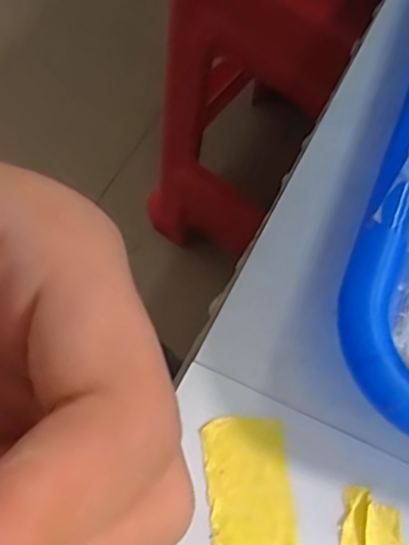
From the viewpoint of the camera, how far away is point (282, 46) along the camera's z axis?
0.62m

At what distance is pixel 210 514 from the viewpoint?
131mm

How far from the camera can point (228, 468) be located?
5.38 inches

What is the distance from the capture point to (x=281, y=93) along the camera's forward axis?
657 mm

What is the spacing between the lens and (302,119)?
25.87 inches

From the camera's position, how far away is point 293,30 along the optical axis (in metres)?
0.59

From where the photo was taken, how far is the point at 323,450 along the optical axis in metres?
0.14
